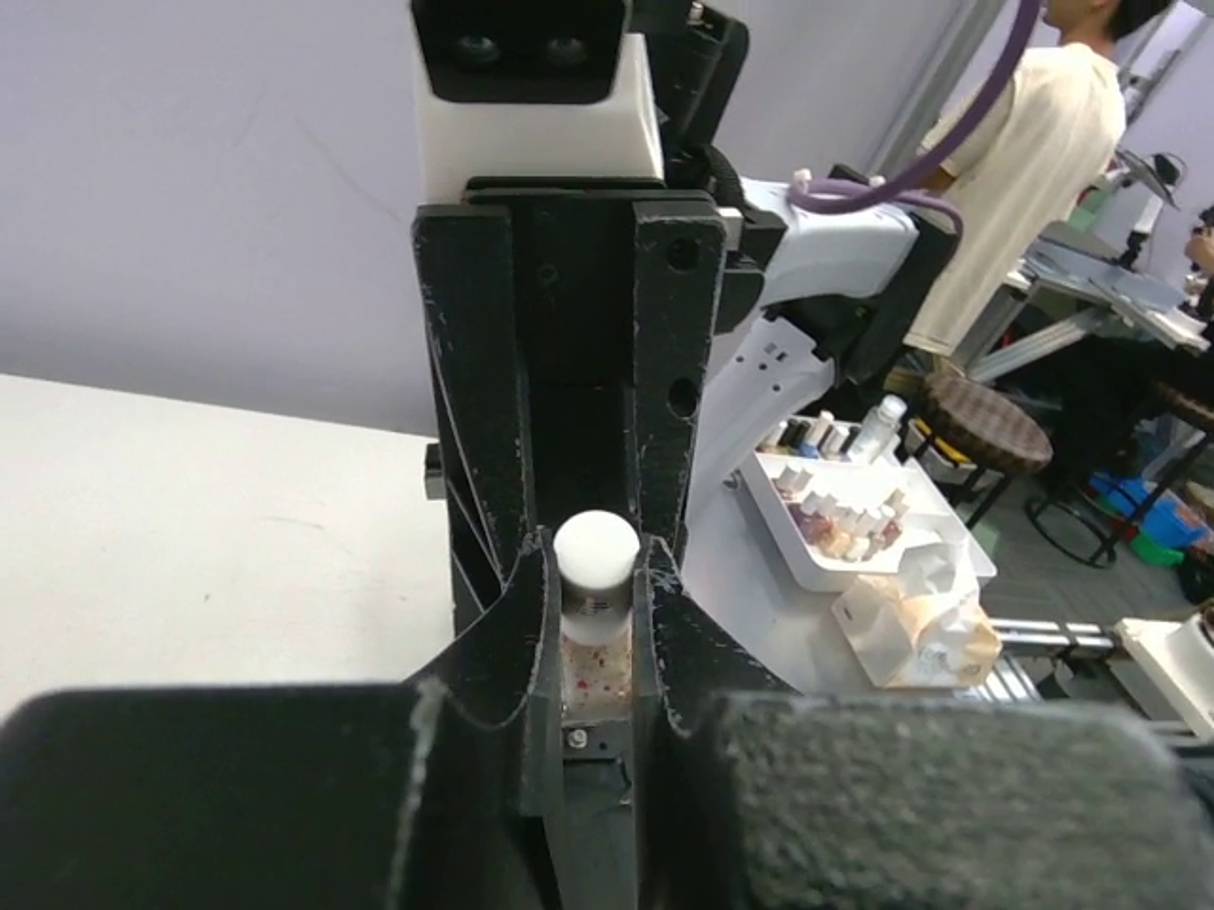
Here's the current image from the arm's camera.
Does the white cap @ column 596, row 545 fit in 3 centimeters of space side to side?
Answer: yes
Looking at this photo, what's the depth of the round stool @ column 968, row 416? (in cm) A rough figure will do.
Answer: 155 centimeters
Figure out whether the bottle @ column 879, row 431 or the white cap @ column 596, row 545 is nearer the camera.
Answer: the white cap
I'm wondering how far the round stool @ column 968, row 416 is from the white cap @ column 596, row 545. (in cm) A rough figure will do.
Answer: 161 centimeters
